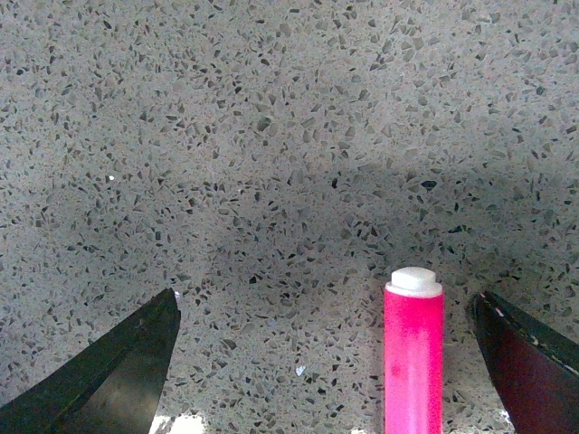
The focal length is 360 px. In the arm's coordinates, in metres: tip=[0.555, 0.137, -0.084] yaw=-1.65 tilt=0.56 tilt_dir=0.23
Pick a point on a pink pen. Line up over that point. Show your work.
Pink pen: pixel (412, 296)
Spot straight below the gripper: (320, 296)
Gap right in the picture ≈ 0.025 m
Gap up in the picture ≈ 0.003 m
Picture right, in the arm's axes = (cos(yaw), sin(yaw)) = (cos(-1.65), sin(-1.65)) = (-0.079, -0.997)
Picture up, in the arm's axes = (-sin(yaw), cos(yaw)) = (0.997, -0.079)
Move = gap right × picture right + gap up × picture up = 0.025 × (-0.079, -0.997) + 0.003 × (0.997, -0.079) = (0.001, -0.025) m
Goal = tip + move = (0.555, 0.137) + (0.001, -0.025) = (0.556, 0.112) m
Length of the move = √(0.001² + (-0.025)²) = 0.025 m
Already lined up (within 0.02 m)? 0.025 ≥ 0.02, so no
